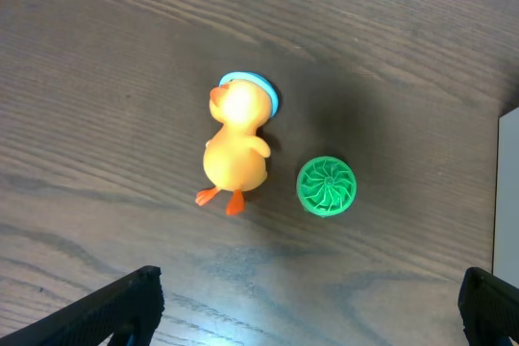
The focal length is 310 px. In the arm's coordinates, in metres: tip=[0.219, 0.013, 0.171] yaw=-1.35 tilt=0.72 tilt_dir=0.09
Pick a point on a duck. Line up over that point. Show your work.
Duck: at (243, 104)
Going straight down, the gripper lands at: (281, 265)
Error right in the picture ≈ -0.037 m
Error up in the picture ≈ 0.127 m
Picture right, in the arm's axes = (cos(yaw), sin(yaw)) = (cos(-1.35), sin(-1.35)) = (0.219, -0.976)
Picture up, in the arm's axes = (-sin(yaw), cos(yaw)) = (0.976, 0.219)
Move = error right × picture right + error up × picture up = -0.037 × (0.219, -0.976) + 0.127 × (0.976, 0.219) = (0.116, 0.064) m
Target = tip + move = (0.219, 0.013) + (0.116, 0.064) = (0.335, 0.077) m
Length of the move = √(0.116² + 0.064²) = 0.132 m
Lined up before the move (within 0.02 m)? 0.132 ≥ 0.02, so no
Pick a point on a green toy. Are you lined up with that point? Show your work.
Green toy: at (327, 179)
Going straight down, the gripper lands at: (281, 265)
Error right in the picture ≈ 0.034 m
Error up in the picture ≈ 0.071 m
Picture right, in the arm's axes = (cos(yaw), sin(yaw)) = (cos(-1.35), sin(-1.35)) = (0.219, -0.976)
Picture up, in the arm's axes = (-sin(yaw), cos(yaw)) = (0.976, 0.219)
Move = error right × picture right + error up × picture up = 0.034 × (0.219, -0.976) + 0.071 × (0.976, 0.219) = (0.077, -0.018) m
Target = tip + move = (0.219, 0.013) + (0.077, -0.018) = (0.296, -0.005) m
Length of the move = √(0.077² + (-0.018)²) = 0.079 m
Lined up (within 0.02 m)? 0.079 ≥ 0.02, so no
